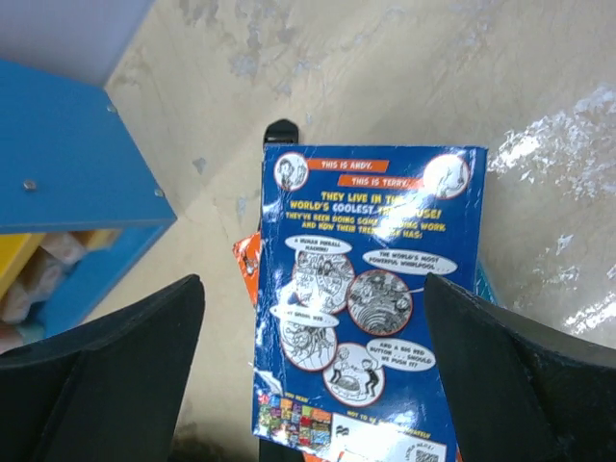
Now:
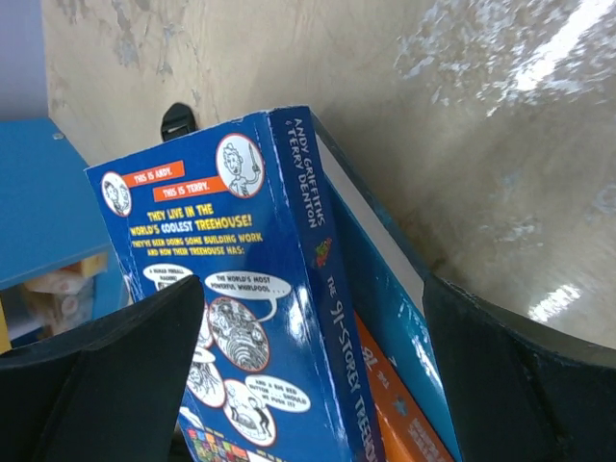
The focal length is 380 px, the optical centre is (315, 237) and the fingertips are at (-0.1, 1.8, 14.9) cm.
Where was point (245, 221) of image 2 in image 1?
[433, 214]
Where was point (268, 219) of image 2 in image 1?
[456, 217]
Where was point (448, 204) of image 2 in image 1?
[514, 247]
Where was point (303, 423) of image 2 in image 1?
[420, 380]
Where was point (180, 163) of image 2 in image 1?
[385, 162]
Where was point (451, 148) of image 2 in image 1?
[528, 211]
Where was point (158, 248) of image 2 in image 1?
[318, 222]
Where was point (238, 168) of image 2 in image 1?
[444, 177]
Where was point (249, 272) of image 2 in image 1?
[419, 252]
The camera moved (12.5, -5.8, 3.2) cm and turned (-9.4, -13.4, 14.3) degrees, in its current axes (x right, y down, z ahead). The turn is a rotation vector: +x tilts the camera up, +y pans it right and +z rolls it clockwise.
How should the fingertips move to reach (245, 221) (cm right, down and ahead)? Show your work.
Match in image 1: (433, 214)
Lens distortion: small
Corrected for the turn = (433, 214) rotated by (9.4, 13.4, -14.3) degrees = (526, 99)
Shift in x = 526 − 245 = 281 px
Pixels from centre = 526 − 315 = 211 px
Depth = (focal length × move right − pixels from centre × move ahead) ÷ shift = (380 × 12.5 − 211 × 3.2) ÷ 281 = (4750 − 675.2) ÷ 281 = 4074.8 ÷ 281 = 14.5 cm
Right of the camera = (x − centre x) × depth ÷ focal length = (245 − 315) × 14.5 ÷ 380 = -2.7 cm
Down from the camera = (y − centre y) × depth ÷ focal length = (221 − 237) × 14.5 ÷ 380 = -0.6 cm
Offset = (right, down, depth) − fingertips = (-2.7, -0.6, 14.5) − (-0.1, 1.8, 14.9) = (-2.6, -2.4, -0.4) cm
If I closed now, would that point be between the fingertips? no
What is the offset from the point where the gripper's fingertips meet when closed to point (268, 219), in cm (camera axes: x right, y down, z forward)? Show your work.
Match in image 1: (456, 217)
Lens distortion: small
Corrected for the turn = (456, 217) rotated by (9.4, 13.4, -14.3) degrees = (555, 95)
Shift in x = 555 − 268 = 287 px
Pixels from centre = 555 − 315 = 240 px
Depth = (focal length × move right − pixels from centre × move ahead) ÷ shift = (380 × 12.5 − 240 × 3.2) ÷ 287 = (4750 − 768) ÷ 287 = 3982 ÷ 287 = 13.9 cm
Right of the camera = (x − centre x) × depth ÷ focal length = (268 − 315) × 13.9 ÷ 380 = -1.7 cm
Down from the camera = (y − centre y) × depth ÷ focal length = (219 − 237) × 13.9 ÷ 380 = -0.7 cm
Offset = (right, down, depth) − fingertips = (-1.7, -0.7, 13.9) − (-0.1, 1.8, 14.9) = (-1.6, -2.5, -1.0) cm
If I closed now, would that point be between the fingertips? no
